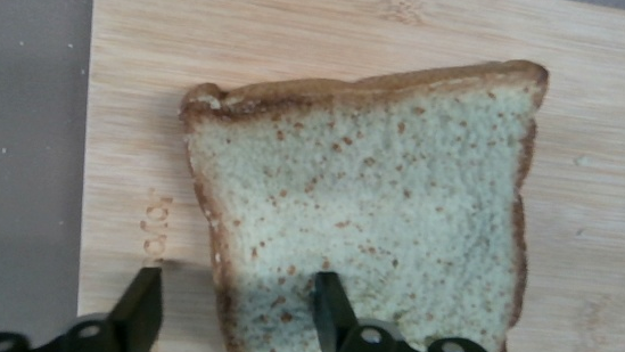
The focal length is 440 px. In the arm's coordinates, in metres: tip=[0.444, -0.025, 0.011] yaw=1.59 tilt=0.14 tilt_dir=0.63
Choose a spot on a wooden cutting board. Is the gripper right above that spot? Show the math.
Wooden cutting board: at (244, 16)
Where the gripper would land: (241, 292)
Offset right in the picture ~ 0.004 m
Offset up in the picture ~ 0.099 m
Picture right, in the arm's axes = (cos(yaw), sin(yaw)) = (cos(1.59), sin(1.59)) = (-0.019, 1.000)
Picture up, in the arm's axes = (-sin(yaw), cos(yaw)) = (-1.000, -0.019)
Move = offset right * picture right + offset up * picture up = 0.004 * (-0.019, 1.000) + 0.099 * (-1.000, -0.019) = (-0.099, 0.002) m
Goal = tip + move = (0.444, -0.025) + (-0.099, 0.002) = (0.345, -0.023) m
Length of the move = sqrt((-0.099)**2 + 0.002**2) = 0.099 m
Lined up (within 0.02 m)? 0.099 >= 0.02, so no
